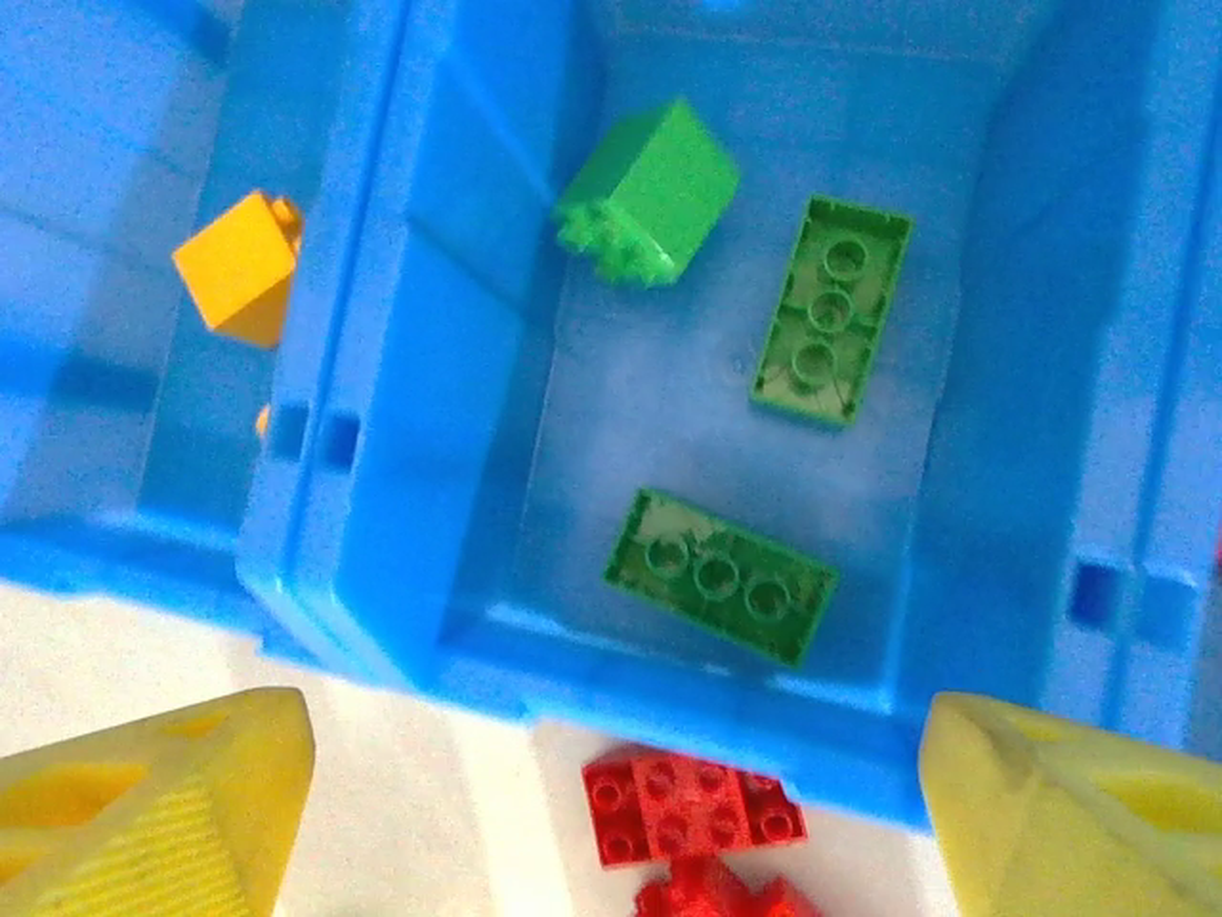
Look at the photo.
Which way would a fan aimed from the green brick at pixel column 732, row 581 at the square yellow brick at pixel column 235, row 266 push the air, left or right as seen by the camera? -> Left
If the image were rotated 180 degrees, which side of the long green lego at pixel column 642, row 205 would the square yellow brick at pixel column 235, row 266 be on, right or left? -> Right
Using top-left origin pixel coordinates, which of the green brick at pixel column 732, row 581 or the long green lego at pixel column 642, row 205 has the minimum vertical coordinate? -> The long green lego
